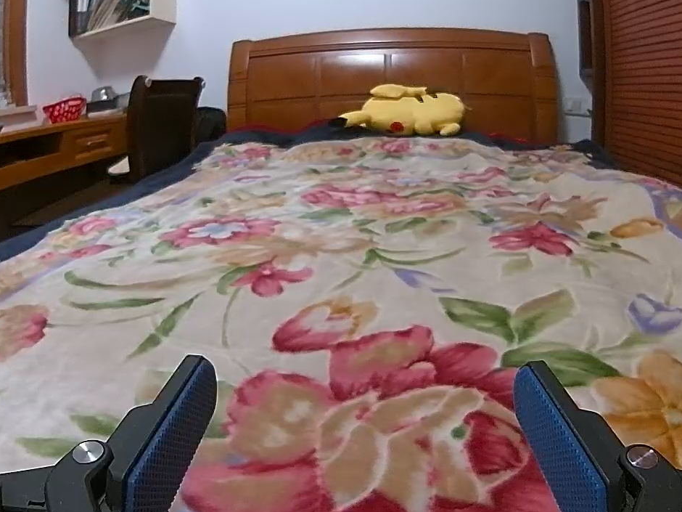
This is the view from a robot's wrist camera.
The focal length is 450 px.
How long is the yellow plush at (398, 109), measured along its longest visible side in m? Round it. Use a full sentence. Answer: The true length of the yellow plush at (398, 109), not its pixel size, is 0.4 m.
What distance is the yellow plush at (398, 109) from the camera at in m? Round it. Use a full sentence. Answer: The distance between the lens and the yellow plush at (398, 109) is 1.7 m.
